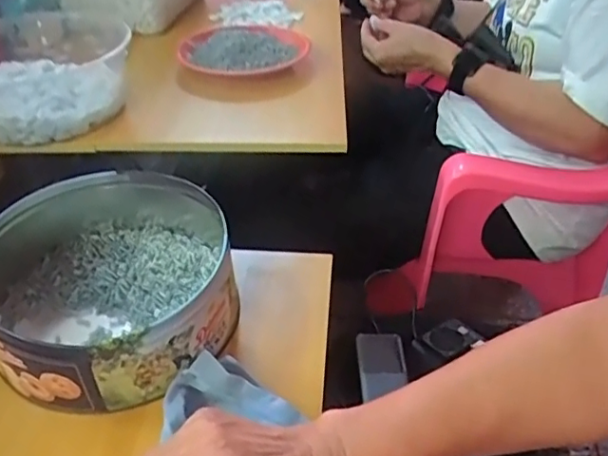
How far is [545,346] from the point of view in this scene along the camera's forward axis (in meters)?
0.37

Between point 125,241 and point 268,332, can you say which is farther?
point 125,241

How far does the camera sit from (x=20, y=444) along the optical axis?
0.38 meters

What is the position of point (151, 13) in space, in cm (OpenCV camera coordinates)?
(-25.0, -35.1, 97.1)

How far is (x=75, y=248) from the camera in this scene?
0.52 meters

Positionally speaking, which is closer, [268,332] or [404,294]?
[268,332]

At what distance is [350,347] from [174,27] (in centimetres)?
74.6

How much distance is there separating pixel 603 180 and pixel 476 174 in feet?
0.51

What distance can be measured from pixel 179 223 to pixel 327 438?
0.28 meters

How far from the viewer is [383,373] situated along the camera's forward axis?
2.054 feet

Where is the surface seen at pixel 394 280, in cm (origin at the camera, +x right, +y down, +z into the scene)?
(11.2, 6.5, 72.8)

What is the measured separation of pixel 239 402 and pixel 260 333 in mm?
75

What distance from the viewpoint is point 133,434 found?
38.8cm

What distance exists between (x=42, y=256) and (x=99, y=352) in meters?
0.19

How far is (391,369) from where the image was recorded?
62.8cm

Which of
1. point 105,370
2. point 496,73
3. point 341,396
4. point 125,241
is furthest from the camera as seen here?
point 496,73

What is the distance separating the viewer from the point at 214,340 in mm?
433

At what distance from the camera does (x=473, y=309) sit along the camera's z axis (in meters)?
1.23

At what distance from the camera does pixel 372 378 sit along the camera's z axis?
2.051ft

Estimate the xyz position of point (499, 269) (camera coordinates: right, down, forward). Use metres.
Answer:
(0.284, 0.060, 0.863)

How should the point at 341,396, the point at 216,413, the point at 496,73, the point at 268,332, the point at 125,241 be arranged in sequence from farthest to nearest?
the point at 496,73 > the point at 341,396 > the point at 125,241 > the point at 268,332 > the point at 216,413

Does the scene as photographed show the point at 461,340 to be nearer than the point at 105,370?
No

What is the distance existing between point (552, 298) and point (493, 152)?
26.8cm
